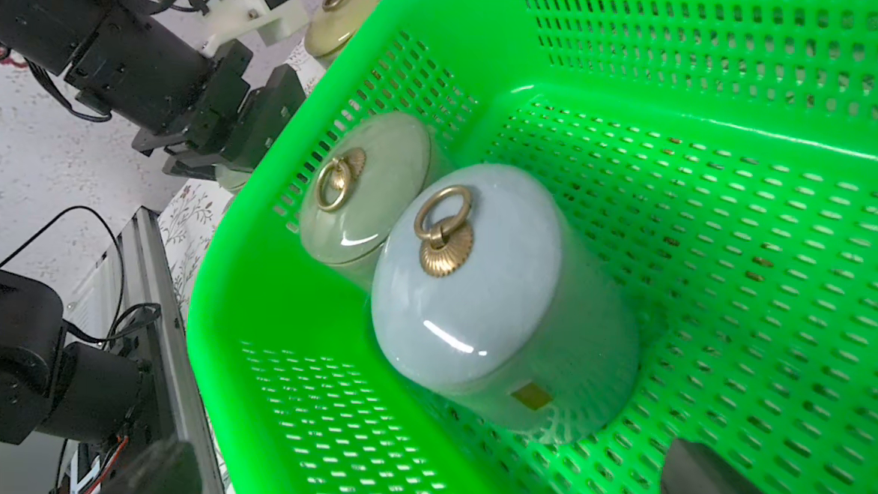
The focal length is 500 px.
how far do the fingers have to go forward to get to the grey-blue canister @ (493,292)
about 6.8 cm

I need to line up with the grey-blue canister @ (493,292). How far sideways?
right 1.9 cm

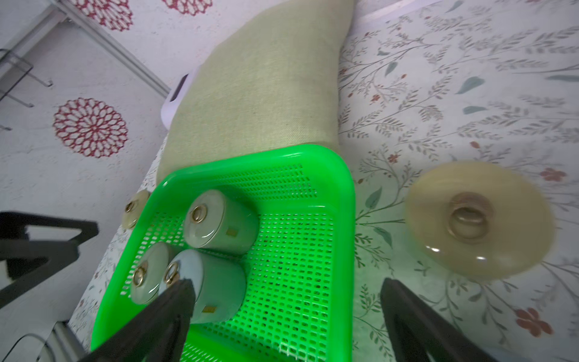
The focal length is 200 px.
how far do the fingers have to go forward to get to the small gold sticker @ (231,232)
about 16.1 cm

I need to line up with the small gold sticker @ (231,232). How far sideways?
left 8.1 cm

